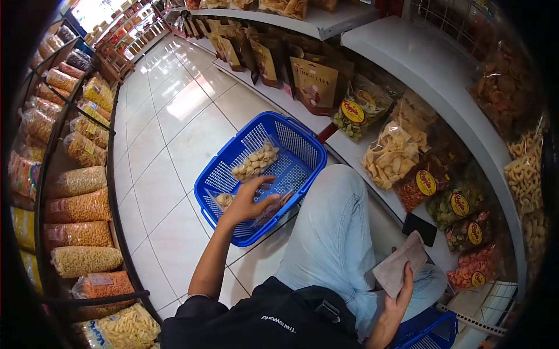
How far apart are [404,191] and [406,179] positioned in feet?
0.147

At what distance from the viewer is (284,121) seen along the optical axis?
22.25 inches

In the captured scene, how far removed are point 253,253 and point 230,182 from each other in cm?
30.2

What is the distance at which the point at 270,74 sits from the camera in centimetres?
68.3

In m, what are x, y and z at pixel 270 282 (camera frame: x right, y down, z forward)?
(-0.038, 0.350, 0.500)

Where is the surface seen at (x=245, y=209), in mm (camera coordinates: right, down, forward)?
(-89, 89, 429)

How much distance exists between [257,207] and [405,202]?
48.3 cm

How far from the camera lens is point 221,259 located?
394 mm

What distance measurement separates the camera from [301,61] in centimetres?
51.2

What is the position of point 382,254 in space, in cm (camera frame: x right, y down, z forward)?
(38.0, 30.8, 55.2)

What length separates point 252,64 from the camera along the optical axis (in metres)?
0.719

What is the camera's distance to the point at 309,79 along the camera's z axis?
21.71 inches

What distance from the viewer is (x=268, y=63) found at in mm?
628

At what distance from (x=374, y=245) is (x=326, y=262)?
11.01 inches

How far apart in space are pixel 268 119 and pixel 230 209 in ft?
1.165

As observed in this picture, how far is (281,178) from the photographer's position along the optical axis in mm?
730

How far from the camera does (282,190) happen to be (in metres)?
0.722
